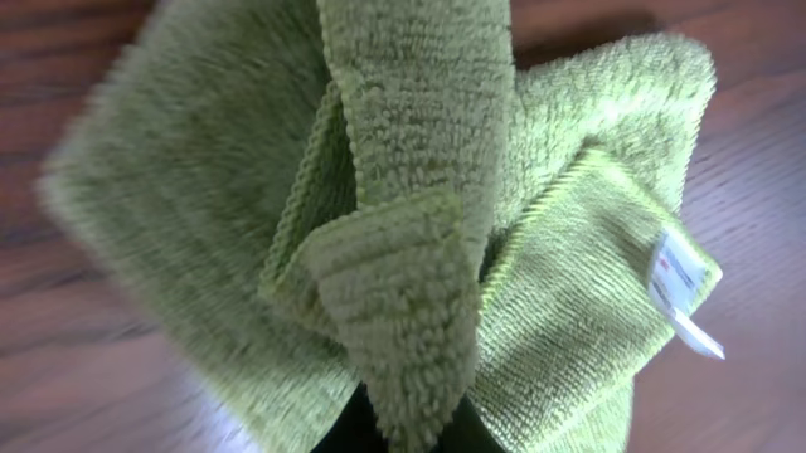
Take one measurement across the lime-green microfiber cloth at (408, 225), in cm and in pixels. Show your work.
True size ≈ 16.5 cm
Opposite edges: (64, 225), (680, 225)
Size in the image = 680 - 64 = 616 px
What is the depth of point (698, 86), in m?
0.124
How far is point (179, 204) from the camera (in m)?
0.095
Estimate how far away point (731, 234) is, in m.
0.183
